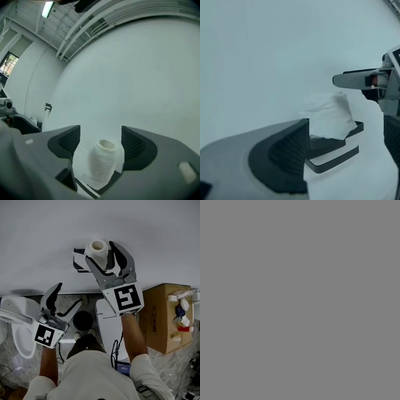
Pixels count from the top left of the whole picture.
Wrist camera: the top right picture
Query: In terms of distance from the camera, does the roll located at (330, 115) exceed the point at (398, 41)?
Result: No
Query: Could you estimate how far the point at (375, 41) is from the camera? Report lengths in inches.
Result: About 16.9 in
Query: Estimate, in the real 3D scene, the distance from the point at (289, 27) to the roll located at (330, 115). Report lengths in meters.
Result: About 0.279 m
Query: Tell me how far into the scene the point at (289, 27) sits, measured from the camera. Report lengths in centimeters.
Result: About 27.3 cm
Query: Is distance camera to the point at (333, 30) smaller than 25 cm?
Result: No
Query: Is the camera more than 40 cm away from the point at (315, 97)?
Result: No
